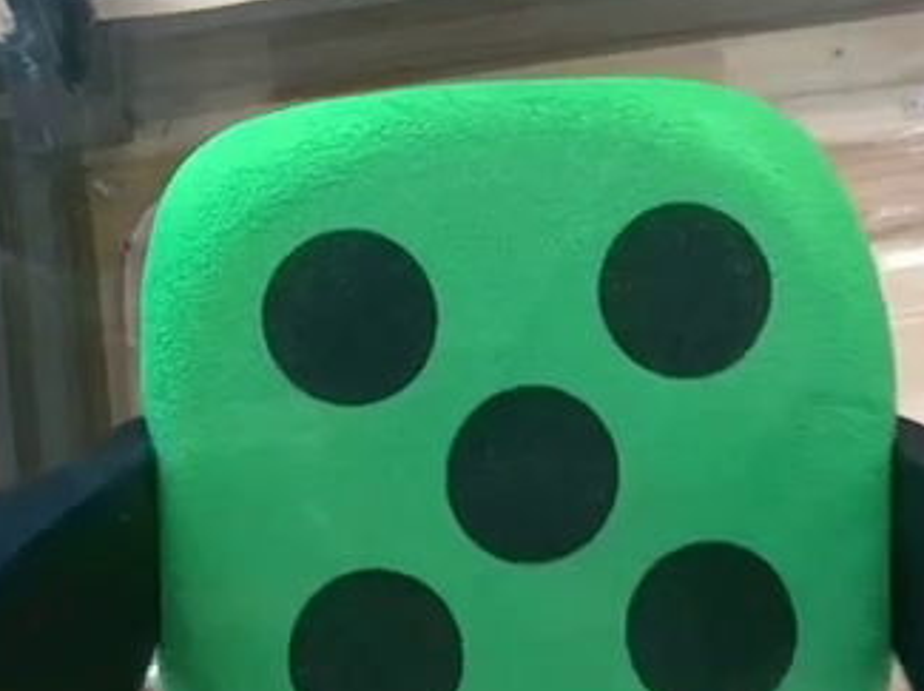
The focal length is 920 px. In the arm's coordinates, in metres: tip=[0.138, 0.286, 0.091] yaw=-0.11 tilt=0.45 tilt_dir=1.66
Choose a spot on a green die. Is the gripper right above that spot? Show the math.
Green die: pixel (518, 362)
Going straight down, the gripper lands at: (519, 436)
Offset right in the picture: about 0.000 m
Offset up in the picture: about 0.009 m
Picture right, in the arm's axes = (cos(yaw), sin(yaw)) = (cos(-0.11), sin(-0.11)) = (0.994, -0.110)
Picture up, in the arm's axes = (-sin(yaw), cos(yaw)) = (0.110, 0.994)
Move = offset right * picture right + offset up * picture up = 0.000 * (0.994, -0.110) + 0.009 * (0.110, 0.994) = (0.001, 0.009) m
Target = tip + move = (0.138, 0.286) + (0.001, 0.009) = (0.139, 0.295) m
Length of the move = sqrt(0.001^2 + 0.009^2) = 0.009 m
Lined up (within 0.02 m)? 0.009 < 0.02, so yes
